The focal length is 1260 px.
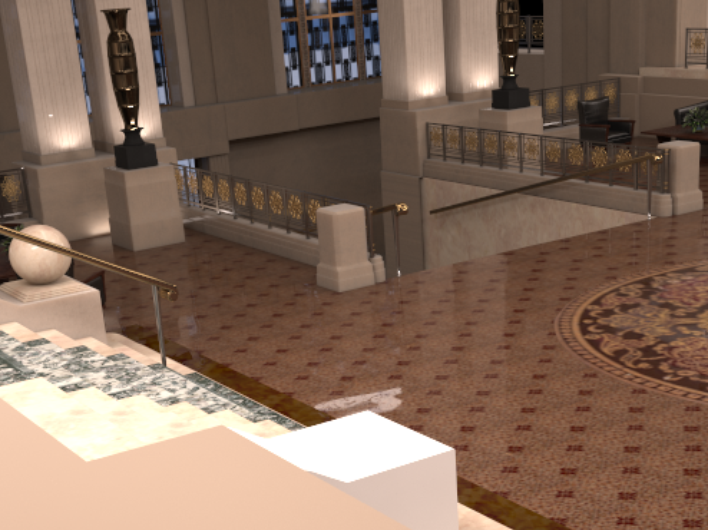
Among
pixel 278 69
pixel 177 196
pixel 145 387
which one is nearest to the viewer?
pixel 145 387

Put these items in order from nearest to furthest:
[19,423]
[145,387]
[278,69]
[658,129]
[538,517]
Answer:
[19,423]
[538,517]
[145,387]
[658,129]
[278,69]

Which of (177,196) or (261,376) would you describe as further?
(177,196)

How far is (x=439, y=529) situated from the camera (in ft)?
21.4

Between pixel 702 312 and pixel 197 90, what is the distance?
50.8 ft

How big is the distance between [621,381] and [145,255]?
294 inches

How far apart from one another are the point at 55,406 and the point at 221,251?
843cm

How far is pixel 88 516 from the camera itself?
5580mm

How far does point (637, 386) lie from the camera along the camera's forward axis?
9699mm

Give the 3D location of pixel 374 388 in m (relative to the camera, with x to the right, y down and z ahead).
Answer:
(0.17, 0.98, 10.06)

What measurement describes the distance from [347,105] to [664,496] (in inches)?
778

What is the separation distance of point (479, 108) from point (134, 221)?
658cm

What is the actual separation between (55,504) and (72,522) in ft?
0.80

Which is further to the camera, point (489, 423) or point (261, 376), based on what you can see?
point (261, 376)

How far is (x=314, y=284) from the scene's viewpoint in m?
13.6

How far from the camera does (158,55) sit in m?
25.3

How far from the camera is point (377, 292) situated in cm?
1303

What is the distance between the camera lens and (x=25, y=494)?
5.88 m

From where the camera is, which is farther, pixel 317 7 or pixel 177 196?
pixel 317 7

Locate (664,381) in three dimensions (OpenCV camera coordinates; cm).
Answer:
(240, 90, 975)

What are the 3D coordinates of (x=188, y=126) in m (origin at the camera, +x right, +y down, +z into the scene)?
(-3.14, -2.56, 24.81)

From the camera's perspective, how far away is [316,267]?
14353 millimetres

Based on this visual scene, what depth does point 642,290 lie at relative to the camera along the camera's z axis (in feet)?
40.8
